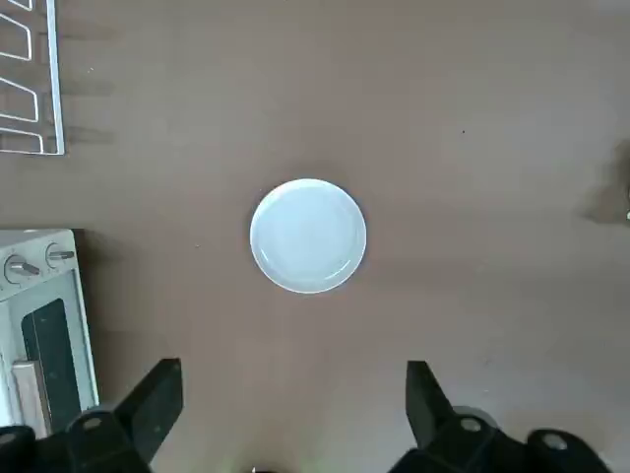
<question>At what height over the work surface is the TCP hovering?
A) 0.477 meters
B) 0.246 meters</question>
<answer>A) 0.477 meters</answer>
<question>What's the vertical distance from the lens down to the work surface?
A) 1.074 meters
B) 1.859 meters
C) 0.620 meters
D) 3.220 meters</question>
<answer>C) 0.620 meters</answer>
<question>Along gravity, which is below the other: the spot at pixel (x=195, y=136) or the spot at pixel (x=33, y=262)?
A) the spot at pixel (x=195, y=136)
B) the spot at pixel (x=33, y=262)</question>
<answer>A) the spot at pixel (x=195, y=136)</answer>
